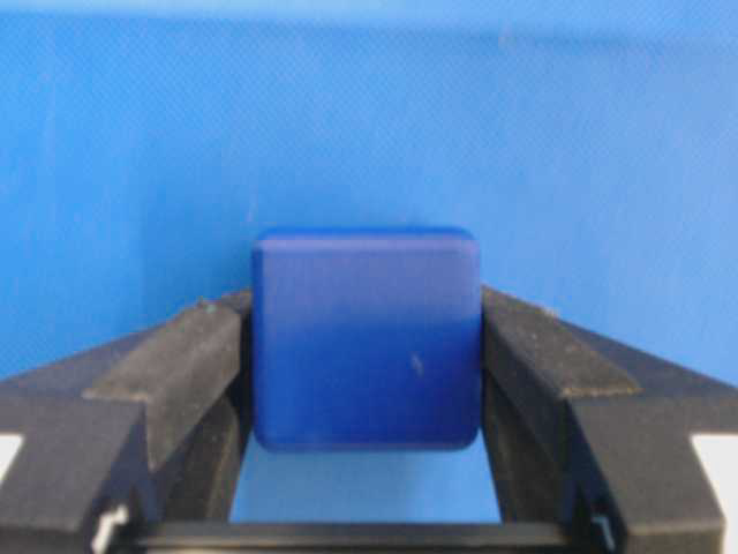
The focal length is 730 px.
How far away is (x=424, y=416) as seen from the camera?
0.434ft

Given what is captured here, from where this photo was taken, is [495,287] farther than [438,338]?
Yes

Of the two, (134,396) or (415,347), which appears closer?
(134,396)

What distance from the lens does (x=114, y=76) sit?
0.160 meters

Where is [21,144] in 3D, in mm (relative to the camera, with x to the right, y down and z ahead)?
(-73, -28, 161)

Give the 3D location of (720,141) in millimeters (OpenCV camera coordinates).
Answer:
(82, -29, 164)

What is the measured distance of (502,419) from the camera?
13.6cm

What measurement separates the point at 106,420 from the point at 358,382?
0.051m

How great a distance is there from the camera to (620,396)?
0.093m

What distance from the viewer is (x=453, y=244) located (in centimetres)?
13.1

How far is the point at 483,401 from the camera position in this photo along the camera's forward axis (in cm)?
14.7

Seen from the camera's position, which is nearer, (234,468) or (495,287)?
(234,468)

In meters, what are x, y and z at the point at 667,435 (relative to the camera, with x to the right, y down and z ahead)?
(0.037, 0.020, 0.088)

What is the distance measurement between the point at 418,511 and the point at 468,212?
0.070 metres

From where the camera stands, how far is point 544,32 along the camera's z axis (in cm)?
16.0

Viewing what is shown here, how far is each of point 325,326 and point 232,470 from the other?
0.034 meters

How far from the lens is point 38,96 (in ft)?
0.523

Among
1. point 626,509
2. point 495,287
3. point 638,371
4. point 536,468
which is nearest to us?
point 626,509

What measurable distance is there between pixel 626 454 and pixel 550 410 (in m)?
0.018

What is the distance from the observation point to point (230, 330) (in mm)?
132

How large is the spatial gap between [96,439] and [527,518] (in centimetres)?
7.2

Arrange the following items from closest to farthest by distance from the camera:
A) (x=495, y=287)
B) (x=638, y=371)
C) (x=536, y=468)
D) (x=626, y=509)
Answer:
(x=626, y=509) → (x=638, y=371) → (x=536, y=468) → (x=495, y=287)
